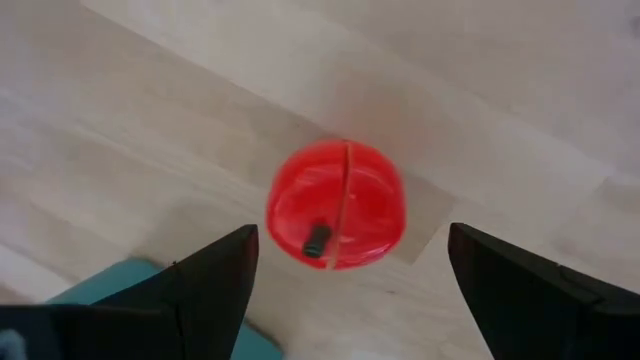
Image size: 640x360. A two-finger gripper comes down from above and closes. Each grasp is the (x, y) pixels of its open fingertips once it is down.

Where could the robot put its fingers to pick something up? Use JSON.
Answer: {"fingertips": [[256, 172], [426, 226]]}

